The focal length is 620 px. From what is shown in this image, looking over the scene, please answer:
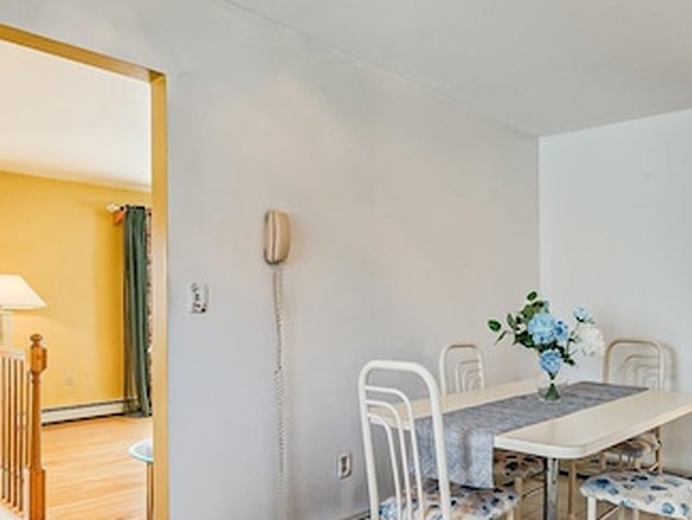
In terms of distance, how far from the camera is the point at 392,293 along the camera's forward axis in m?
3.37

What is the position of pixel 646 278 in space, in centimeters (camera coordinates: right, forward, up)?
(203, 393, -12)

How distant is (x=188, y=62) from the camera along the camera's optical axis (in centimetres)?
261

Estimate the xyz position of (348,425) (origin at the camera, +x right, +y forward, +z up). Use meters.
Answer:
(0.02, 3.07, -0.83)

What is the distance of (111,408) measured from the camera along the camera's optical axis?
22.6 ft

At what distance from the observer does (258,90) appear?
9.29 feet

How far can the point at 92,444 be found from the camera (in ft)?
18.4

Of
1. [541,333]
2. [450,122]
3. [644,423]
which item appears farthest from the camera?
[450,122]

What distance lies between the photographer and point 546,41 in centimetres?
294

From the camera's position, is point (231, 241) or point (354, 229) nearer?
point (231, 241)

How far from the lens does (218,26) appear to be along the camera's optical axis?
271 cm

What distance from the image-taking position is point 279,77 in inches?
115

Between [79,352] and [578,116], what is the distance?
534 cm

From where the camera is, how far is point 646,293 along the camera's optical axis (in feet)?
12.9

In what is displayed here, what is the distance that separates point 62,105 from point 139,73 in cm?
190

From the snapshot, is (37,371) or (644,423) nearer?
(644,423)

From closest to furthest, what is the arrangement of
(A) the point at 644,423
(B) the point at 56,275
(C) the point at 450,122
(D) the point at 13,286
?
(A) the point at 644,423 → (C) the point at 450,122 → (D) the point at 13,286 → (B) the point at 56,275

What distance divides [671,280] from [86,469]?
4.36 meters

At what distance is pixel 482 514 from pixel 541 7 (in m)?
2.07

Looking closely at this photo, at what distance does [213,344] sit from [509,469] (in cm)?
147

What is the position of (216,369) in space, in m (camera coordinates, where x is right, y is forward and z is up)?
(-0.51, 2.59, -0.45)

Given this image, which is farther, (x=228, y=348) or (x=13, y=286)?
(x=13, y=286)

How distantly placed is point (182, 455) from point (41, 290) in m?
4.66
